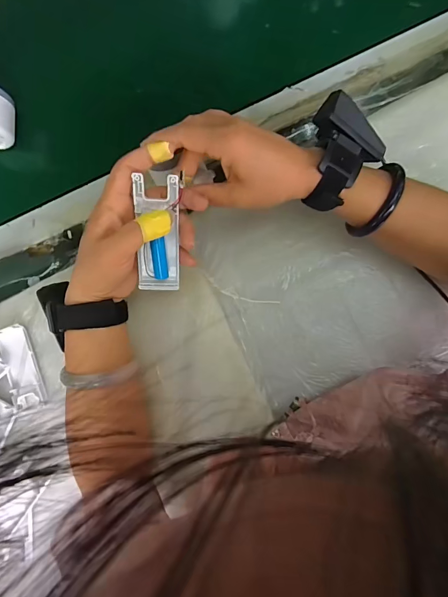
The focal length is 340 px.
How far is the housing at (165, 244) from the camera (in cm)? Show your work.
Edge pixels: (168, 175), (167, 291)
Physical size ≈ 10.8 cm
Size in pixels = √((168 - 167)² + (291 - 175)²) = 116 px
Distance from the camera = focal length × physical size / size in pixels = 340 × 10.8 / 116 = 31.7 cm
